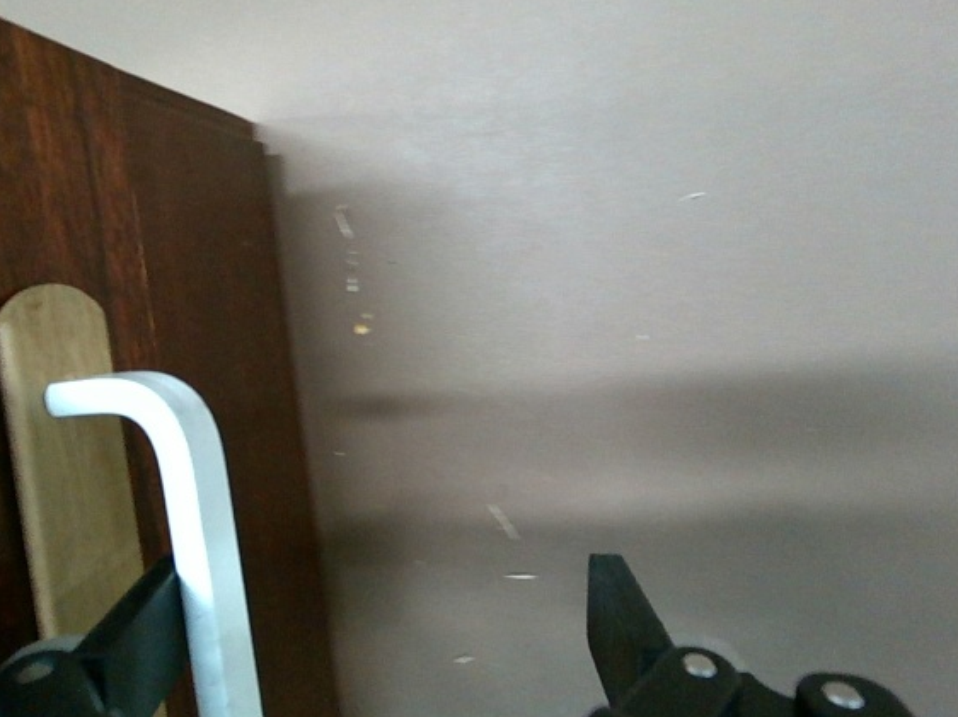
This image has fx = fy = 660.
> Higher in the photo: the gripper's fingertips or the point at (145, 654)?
the gripper's fingertips
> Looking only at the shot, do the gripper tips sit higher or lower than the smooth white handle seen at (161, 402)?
lower
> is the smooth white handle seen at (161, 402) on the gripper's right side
no
